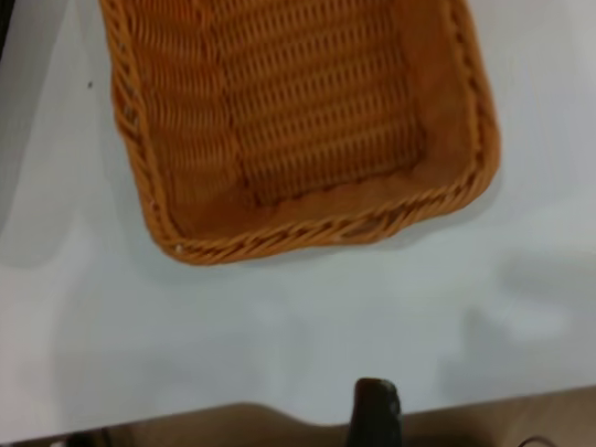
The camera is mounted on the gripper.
distance from camera to the brown basket at (304,105)? A rough figure will do. Answer: approx. 17 in
please estimate depth for the spot at (406,310)
A rough figure will do. Answer: approx. 17 in
How much distance lies between the brown basket at (304,105) and the spot at (73,212), point to point? A rough figure will do. Answer: approx. 7 in
Can you tell how far the spot at (340,342) is from the camera? A rough figure will do. Answer: approx. 17 in
What's the spatial distance between the spot at (21,287) and the spot at (406,310)? A rough figure will do. Answer: approx. 11 in
What's the distance to the spot at (73,212) from the camera position? A rough figure will do. Answer: approx. 19 in
Find the distance between the spot at (21,287) and the camera. A rough figure will do. Answer: approx. 19 in
In this picture, how far from the camera is the spot at (96,365)? A rough figure will do. Answer: approx. 19 in
